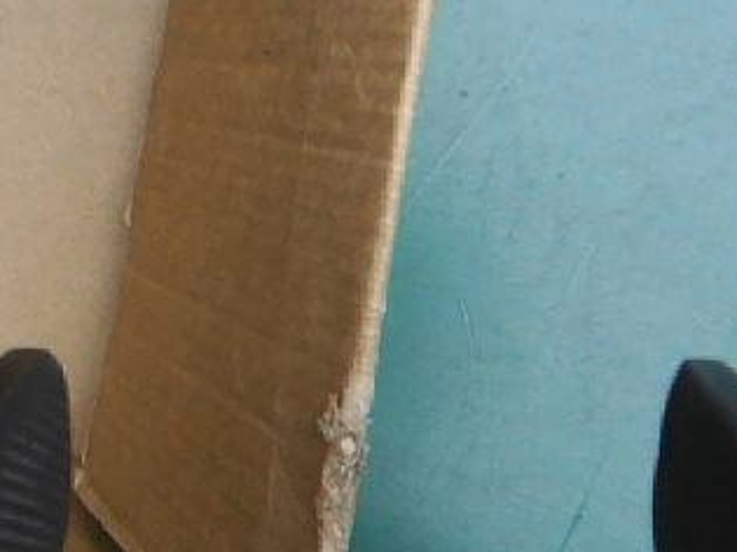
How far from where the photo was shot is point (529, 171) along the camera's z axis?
0.283 meters

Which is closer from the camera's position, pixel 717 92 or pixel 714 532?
pixel 714 532

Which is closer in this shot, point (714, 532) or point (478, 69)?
point (714, 532)

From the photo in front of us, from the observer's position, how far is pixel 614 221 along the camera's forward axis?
0.933 ft

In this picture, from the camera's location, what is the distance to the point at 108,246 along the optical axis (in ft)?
0.869

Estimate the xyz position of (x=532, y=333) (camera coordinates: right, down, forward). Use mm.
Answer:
(40, 14, 285)

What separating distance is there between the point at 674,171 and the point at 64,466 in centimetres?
19.9

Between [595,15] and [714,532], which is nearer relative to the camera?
[714,532]

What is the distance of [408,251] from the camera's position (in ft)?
0.927

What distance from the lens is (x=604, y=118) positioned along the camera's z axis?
0.283m

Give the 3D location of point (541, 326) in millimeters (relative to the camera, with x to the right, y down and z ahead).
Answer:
(42, 12, 285)

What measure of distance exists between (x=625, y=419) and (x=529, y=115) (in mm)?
77

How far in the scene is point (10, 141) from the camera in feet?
0.860

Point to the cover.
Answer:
(281,141)

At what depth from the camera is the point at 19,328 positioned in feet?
0.868

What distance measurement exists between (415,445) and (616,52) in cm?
10.8

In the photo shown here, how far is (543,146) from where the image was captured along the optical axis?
0.926ft

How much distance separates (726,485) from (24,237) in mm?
193
